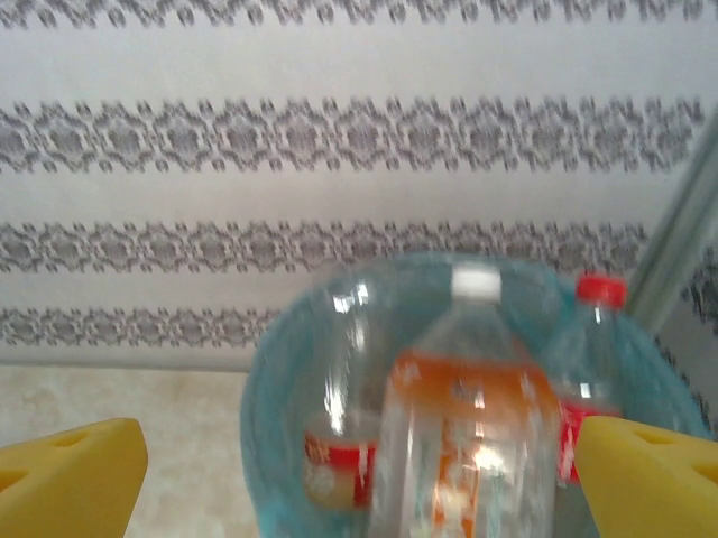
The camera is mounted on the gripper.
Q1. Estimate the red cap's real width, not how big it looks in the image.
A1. 18 mm

